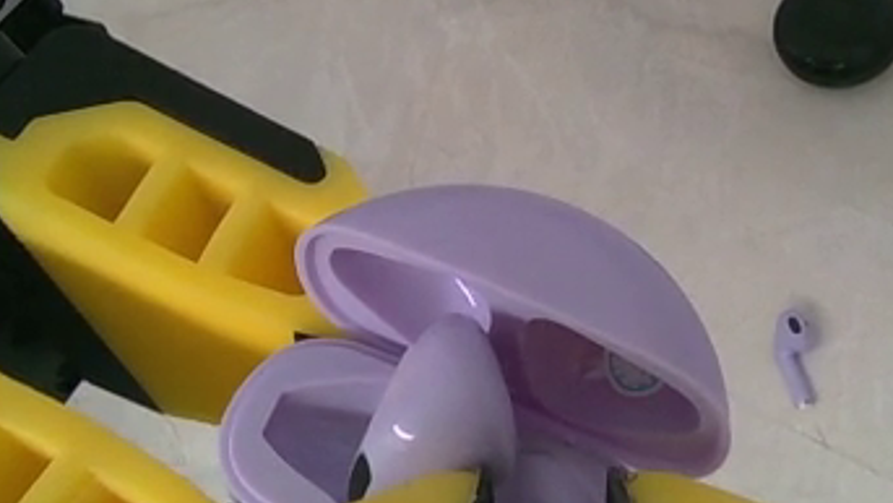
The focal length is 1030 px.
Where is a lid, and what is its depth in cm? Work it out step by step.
Position in the image: (605, 355)
Endpoints: (354, 207), (728, 418)
Apparent span = sqrt((728 - 354)^2 + (418 - 207)^2) = 429 px
Actual span ≈ 4.1 cm
Depth = focal length * actual span / apparent span = 1030 * 4.1 / 429 = 9.8 cm
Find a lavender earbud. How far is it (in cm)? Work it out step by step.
Position in the image: (795, 332)
Endpoints: (795, 308), (795, 405)
Apparent span = 405 - 308 = 97 px
Actual span ≈ 3.3 cm
Depth = focal length * actual span / apparent span = 1030 * 3.3 / 97 = 35.0 cm
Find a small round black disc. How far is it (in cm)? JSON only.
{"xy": [842, 19], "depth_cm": 38.2}
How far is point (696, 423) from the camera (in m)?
0.10
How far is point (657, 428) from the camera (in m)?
0.10
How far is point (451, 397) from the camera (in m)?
0.09
